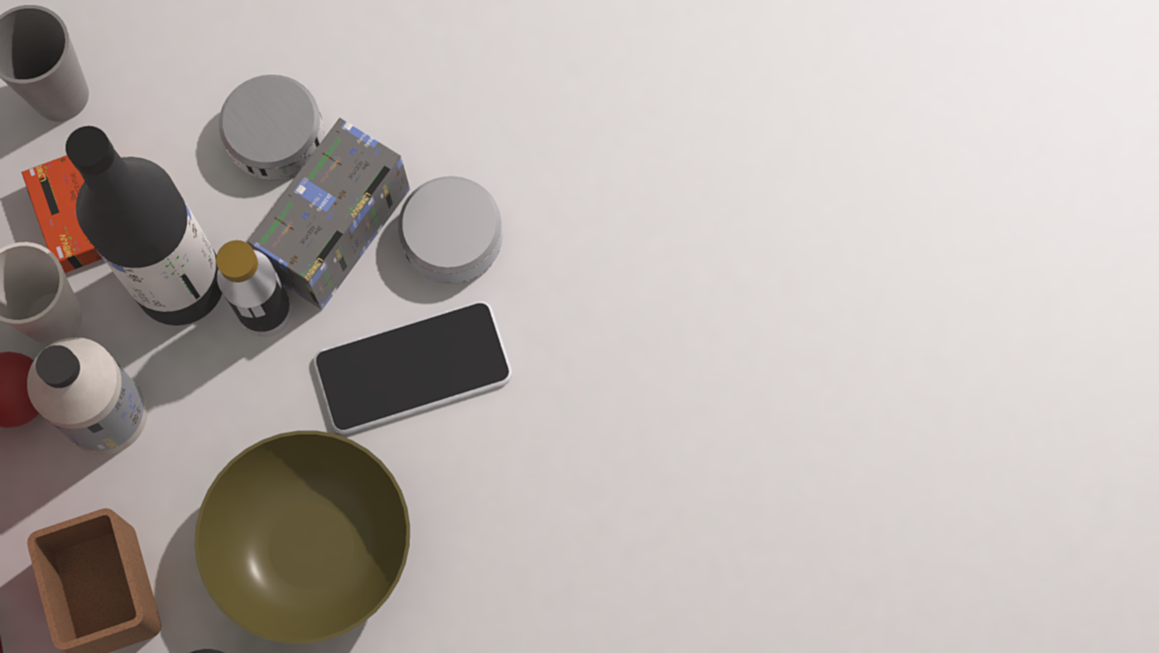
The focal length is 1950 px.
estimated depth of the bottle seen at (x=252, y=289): 1.51 m
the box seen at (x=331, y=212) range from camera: 1.56 m
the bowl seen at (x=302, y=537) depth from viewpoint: 1.56 m
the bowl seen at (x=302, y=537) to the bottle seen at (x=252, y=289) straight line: 0.21 m
